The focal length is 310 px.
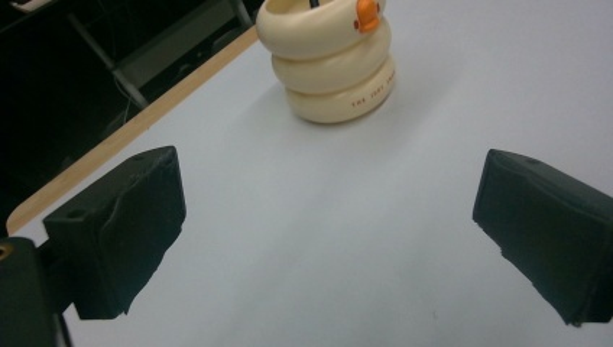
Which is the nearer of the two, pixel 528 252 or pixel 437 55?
pixel 528 252

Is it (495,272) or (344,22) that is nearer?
(495,272)

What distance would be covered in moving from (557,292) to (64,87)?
1811 millimetres

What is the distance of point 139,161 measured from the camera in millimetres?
82

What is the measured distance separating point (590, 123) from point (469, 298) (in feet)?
0.483

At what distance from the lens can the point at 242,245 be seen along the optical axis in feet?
0.745

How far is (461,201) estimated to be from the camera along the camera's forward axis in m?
0.197

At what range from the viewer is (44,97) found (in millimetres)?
1370

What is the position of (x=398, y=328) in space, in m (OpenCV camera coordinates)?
(0.048, 0.081, 0.162)

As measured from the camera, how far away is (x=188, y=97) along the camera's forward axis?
0.404m

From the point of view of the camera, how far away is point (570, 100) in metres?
0.221

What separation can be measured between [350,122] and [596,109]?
0.170 metres

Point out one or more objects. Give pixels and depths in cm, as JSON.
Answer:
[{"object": "cream holder", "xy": [330, 61], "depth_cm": 23.1}]

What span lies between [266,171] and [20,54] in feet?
5.230

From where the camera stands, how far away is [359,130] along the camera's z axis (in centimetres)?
26.6

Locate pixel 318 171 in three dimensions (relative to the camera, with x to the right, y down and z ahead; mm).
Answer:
(10, -2, 251)

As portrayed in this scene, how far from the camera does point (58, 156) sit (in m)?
1.475
